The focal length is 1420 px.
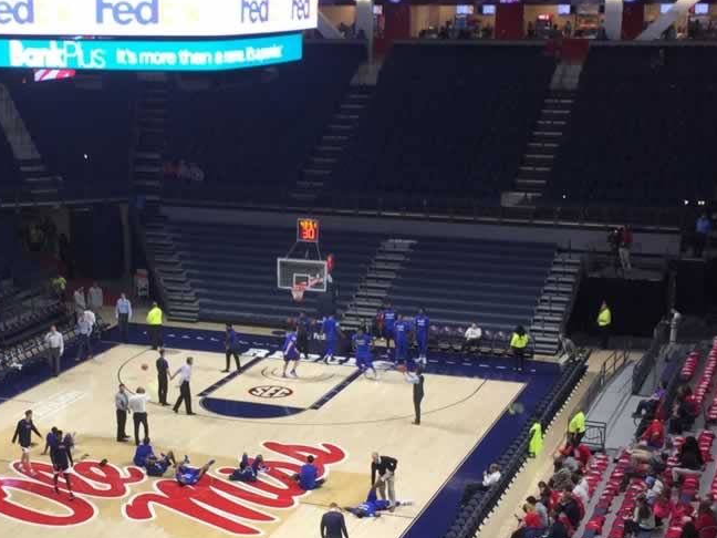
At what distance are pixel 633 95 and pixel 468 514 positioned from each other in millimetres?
21213

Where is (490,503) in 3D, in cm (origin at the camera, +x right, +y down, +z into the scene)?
(208, 373, 2294)

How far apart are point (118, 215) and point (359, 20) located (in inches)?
400

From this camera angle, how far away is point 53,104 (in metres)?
42.9

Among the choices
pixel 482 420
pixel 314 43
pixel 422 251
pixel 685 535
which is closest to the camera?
pixel 685 535

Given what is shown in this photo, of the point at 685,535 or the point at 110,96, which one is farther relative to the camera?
the point at 110,96

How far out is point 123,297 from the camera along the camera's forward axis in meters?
35.8

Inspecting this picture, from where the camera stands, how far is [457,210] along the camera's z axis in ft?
126

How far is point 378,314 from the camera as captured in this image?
34.5 meters

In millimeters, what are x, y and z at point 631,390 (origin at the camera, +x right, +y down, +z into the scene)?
(5381, 2446, 29302)

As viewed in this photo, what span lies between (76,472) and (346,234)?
53.1 ft

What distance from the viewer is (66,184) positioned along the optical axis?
39.9 m

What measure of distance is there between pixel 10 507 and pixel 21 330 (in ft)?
36.4

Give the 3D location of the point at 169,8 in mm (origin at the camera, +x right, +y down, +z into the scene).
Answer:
(-2305, -3173, 17406)

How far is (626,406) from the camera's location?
2819 cm

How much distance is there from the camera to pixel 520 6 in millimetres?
44318

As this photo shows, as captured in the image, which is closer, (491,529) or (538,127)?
(491,529)

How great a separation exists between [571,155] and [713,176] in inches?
148

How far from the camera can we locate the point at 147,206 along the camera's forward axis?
134 feet

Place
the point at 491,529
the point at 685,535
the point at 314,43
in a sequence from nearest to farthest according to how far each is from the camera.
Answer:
the point at 685,535 < the point at 491,529 < the point at 314,43

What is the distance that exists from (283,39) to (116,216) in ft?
70.2

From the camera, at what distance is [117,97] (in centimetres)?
4418
